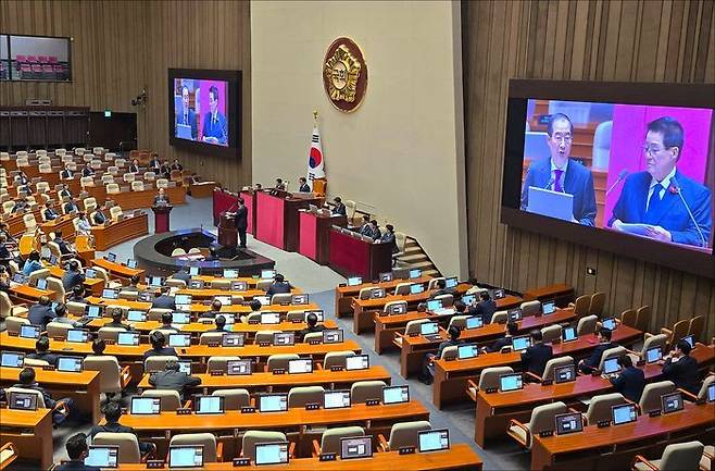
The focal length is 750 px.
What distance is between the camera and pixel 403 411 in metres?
8.34

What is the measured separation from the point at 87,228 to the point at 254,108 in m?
7.39

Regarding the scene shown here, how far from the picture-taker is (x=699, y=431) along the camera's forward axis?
8344mm

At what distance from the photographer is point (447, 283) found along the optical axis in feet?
46.7

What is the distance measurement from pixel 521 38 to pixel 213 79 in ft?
44.4

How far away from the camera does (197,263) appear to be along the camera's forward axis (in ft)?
55.8

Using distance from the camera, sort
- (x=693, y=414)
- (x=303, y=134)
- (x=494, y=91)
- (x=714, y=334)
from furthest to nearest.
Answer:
(x=303, y=134)
(x=494, y=91)
(x=714, y=334)
(x=693, y=414)

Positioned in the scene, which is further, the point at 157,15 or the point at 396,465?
the point at 157,15

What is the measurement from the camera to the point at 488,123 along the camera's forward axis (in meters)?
16.3

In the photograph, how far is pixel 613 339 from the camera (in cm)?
1164

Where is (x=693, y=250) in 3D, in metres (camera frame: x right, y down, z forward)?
(5.40, 0.24, 12.05)

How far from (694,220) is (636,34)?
11.5 ft

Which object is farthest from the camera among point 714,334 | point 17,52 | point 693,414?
point 17,52

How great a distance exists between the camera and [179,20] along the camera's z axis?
28.9m

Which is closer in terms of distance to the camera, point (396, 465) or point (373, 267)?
point (396, 465)

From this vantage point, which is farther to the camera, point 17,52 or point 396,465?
point 17,52

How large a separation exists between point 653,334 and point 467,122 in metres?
6.24

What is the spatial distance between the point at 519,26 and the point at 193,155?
16639 mm

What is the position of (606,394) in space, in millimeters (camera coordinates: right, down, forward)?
(2969, 1889, 8938)

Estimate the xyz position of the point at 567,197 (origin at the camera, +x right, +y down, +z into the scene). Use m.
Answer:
(4.02, -0.73, 14.34)

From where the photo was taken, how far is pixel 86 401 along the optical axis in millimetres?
9141

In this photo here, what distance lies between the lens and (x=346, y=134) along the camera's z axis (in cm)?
2025

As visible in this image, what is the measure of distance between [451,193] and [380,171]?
2883 mm
